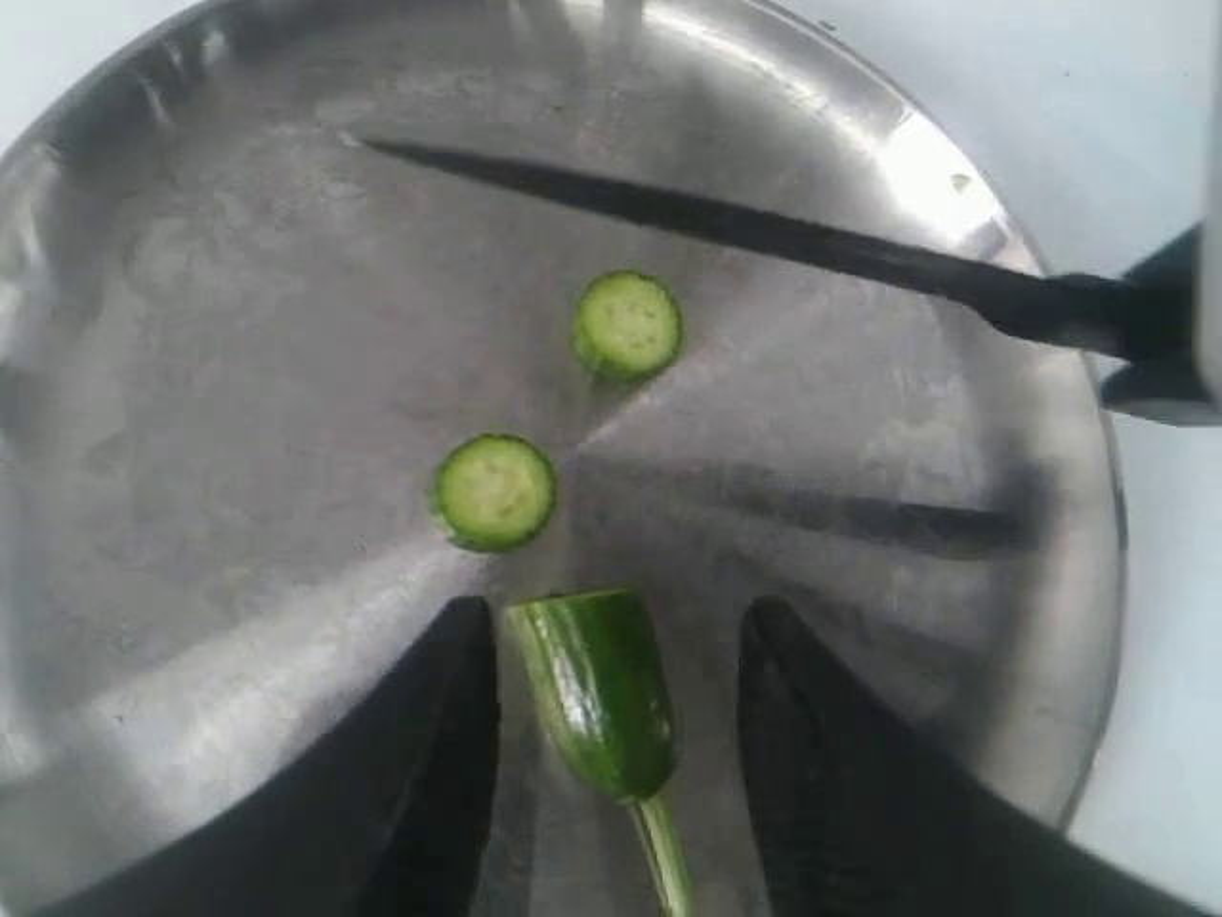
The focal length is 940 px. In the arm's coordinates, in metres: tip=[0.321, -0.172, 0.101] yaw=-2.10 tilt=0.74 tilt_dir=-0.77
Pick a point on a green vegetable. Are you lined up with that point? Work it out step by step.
Green vegetable: at (587, 644)
Spot straight below the gripper: (554, 695)
Error right in the picture ≈ 0.005 m
Error up in the picture ≈ 0.009 m
Picture right, in the arm's axes = (cos(yaw), sin(yaw)) = (cos(-2.10), sin(-2.10)) = (-0.505, -0.863)
Picture up, in the arm's axes = (-sin(yaw), cos(yaw)) = (0.863, -0.505)
Move = error right * picture right + error up * picture up = 0.005 * (-0.505, -0.863) + 0.009 * (0.863, -0.505) = (0.005, -0.009) m
Goal = tip + move = (0.321, -0.172) + (0.005, -0.009) = (0.326, -0.181) m
Distance to move = sqrt(0.005^2 + (-0.009)^2) = 0.010 m
Lined up (within 0.02 m)? 0.010 < 0.02, so yes
